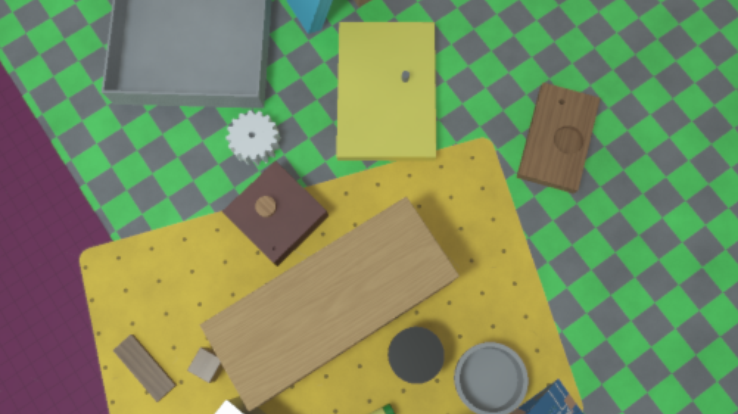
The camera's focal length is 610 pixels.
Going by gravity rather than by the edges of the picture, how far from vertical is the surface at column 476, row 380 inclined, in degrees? roughly 90°
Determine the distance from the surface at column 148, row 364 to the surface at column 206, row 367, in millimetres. roughly 66 millimeters
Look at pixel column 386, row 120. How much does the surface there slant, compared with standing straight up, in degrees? roughly 90°
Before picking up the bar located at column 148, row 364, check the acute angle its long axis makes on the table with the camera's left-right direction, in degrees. roughly 46°
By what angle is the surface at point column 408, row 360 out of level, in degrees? roughly 0°
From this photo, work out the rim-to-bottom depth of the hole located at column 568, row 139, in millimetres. roughly 8 millimeters
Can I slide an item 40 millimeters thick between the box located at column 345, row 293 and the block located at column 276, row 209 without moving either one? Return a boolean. false
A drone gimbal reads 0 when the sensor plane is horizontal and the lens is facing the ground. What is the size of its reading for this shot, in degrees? roughly 13°
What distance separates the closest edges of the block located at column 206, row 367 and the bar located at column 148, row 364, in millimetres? roughly 22 millimeters
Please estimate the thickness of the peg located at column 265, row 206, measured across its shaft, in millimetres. roughly 20 millimeters
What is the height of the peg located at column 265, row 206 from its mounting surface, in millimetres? roughly 7 millimeters
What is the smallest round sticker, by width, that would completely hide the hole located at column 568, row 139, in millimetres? roughly 31 millimeters
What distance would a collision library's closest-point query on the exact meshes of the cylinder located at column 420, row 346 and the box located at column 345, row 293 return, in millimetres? roughly 13 millimeters
